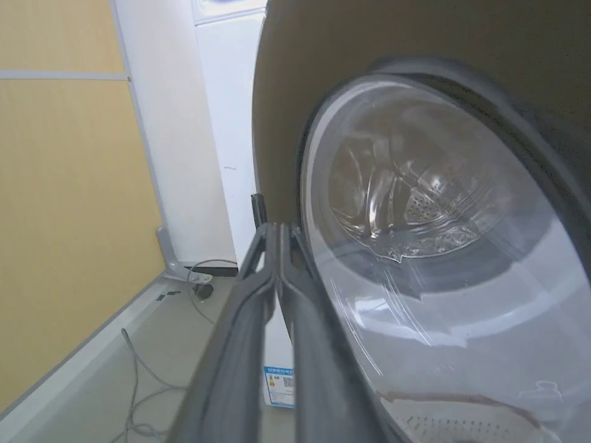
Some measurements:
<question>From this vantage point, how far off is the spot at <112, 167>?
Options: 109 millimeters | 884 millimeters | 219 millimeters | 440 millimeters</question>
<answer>884 millimeters</answer>
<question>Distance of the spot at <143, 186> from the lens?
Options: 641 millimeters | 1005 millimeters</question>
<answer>1005 millimeters</answer>
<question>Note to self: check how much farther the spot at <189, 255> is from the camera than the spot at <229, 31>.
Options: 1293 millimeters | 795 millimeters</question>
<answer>795 millimeters</answer>
